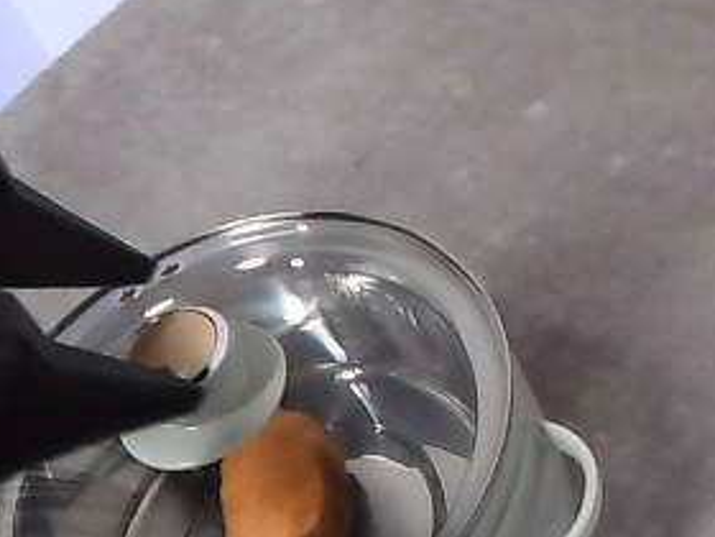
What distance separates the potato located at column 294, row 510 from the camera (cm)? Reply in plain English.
The distance from the camera to the potato located at column 294, row 510 is 47.8 cm.
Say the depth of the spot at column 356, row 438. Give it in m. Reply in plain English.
In camera coordinates, the spot at column 356, row 438 has a depth of 0.566 m.
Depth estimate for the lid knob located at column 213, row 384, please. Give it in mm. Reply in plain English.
The lid knob located at column 213, row 384 sits 458 mm from the camera.
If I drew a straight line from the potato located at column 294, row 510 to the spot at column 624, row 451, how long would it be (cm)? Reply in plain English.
The Euclidean distance from the potato located at column 294, row 510 to the spot at column 624, row 451 measures 18.1 cm.
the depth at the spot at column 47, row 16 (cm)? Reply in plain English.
The depth of the spot at column 47, row 16 is 160.2 cm.
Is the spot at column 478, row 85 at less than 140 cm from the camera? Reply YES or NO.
YES
